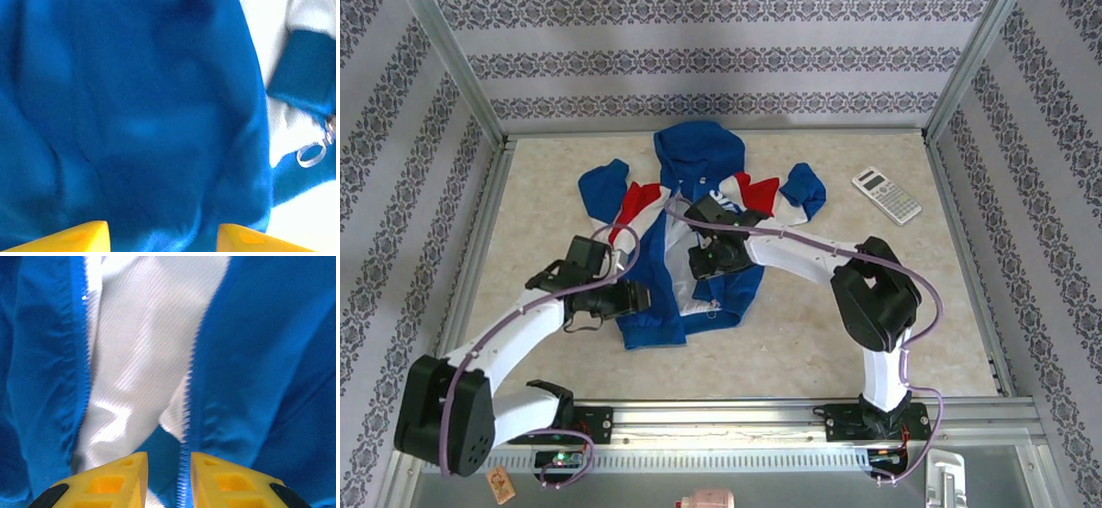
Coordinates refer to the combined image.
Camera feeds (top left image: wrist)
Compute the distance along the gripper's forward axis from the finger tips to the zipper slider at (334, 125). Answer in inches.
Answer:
About 4.3 inches
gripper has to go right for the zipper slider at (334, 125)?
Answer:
Yes
